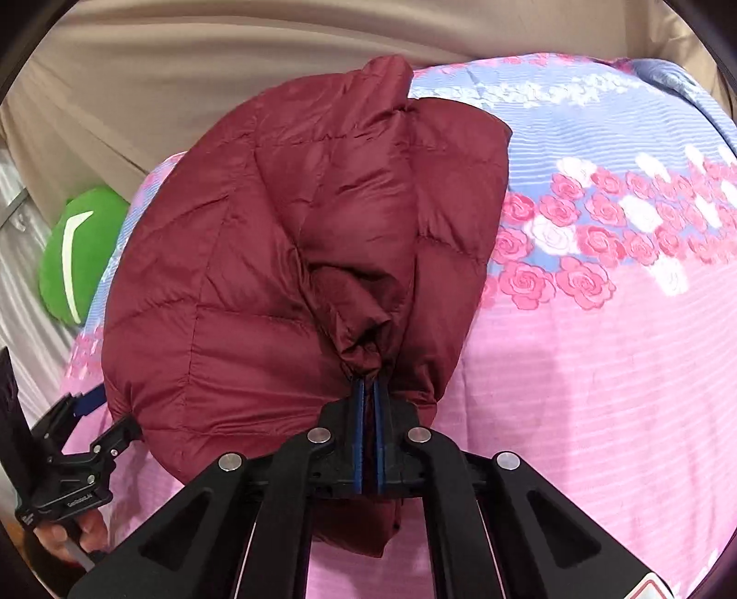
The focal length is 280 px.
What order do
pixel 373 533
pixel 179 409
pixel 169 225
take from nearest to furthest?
pixel 373 533, pixel 179 409, pixel 169 225

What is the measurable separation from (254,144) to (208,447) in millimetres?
167

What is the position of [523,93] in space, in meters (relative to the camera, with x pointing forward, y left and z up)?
(0.219, -0.174, 0.242)

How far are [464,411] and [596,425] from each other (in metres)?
0.067

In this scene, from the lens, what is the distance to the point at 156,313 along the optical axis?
0.388 feet

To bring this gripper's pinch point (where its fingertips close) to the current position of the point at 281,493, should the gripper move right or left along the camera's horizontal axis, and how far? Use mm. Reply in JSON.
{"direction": "left", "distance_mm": 22}

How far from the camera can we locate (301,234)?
0.118 metres

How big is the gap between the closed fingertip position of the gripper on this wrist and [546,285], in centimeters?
10.8

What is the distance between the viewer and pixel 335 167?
120 mm

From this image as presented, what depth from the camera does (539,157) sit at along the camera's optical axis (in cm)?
18.0

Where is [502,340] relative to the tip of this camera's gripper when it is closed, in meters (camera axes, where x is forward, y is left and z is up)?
(0.001, -0.065, 0.019)

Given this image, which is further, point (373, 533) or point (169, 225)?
point (169, 225)

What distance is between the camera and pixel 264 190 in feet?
0.429

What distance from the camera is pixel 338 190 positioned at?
117mm

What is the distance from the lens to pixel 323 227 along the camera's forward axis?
113mm

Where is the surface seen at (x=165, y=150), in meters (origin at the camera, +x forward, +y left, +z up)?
(0.380, 0.402, 0.305)

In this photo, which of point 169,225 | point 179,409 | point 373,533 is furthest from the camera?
point 169,225

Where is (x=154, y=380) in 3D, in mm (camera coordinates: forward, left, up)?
(108, 110, -37)

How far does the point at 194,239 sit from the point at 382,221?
0.101 metres

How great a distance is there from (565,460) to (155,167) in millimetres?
713

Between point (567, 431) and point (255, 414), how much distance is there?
138 mm

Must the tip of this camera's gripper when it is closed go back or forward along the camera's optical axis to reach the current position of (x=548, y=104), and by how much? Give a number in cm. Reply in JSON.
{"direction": "forward", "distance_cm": 7.1}

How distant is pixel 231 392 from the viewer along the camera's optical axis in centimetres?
10.8

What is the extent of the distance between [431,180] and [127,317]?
0.187 m

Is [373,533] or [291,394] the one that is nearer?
[373,533]

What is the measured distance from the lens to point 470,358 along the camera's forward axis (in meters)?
0.132
